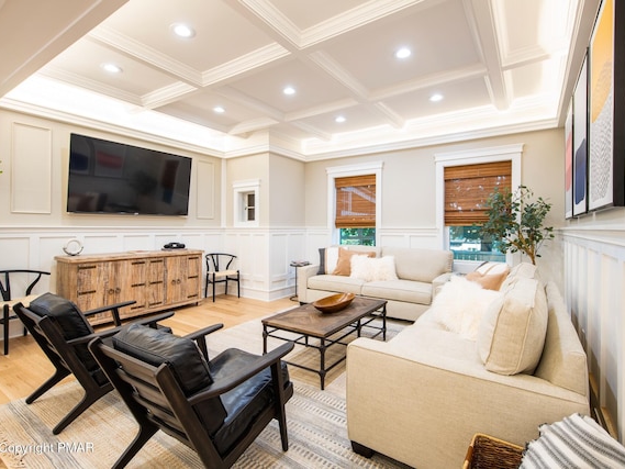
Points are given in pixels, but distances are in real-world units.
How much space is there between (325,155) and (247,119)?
1.58 meters

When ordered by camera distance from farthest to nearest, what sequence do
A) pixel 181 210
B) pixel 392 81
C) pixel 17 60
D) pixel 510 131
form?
pixel 181 210
pixel 510 131
pixel 392 81
pixel 17 60

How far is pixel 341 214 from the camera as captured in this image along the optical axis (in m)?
5.90

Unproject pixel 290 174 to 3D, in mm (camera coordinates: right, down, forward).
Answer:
(-406, -1100, 5836)

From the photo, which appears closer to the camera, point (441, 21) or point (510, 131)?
point (441, 21)

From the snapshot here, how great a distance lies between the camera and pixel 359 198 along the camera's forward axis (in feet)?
18.7

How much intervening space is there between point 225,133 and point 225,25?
2799mm

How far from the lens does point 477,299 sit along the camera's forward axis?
90.9 inches

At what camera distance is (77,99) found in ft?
13.1

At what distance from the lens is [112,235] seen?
172 inches

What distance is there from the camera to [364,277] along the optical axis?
4.50 metres

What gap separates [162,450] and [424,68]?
3869 millimetres

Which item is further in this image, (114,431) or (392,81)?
(392,81)

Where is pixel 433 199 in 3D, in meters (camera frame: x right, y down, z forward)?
(1.83, -0.53, 4.92)

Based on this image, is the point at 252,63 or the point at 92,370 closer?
the point at 92,370

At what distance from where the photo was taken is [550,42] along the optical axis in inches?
111

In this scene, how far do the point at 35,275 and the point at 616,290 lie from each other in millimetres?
4977

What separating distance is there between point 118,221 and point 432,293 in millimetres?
4303

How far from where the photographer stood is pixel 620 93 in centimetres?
129

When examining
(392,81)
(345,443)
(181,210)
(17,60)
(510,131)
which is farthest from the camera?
(181,210)

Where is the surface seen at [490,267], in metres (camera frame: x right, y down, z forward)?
(1.77, 0.33, 3.24)

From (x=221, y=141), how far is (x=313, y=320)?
4261mm

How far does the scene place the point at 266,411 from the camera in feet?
5.47
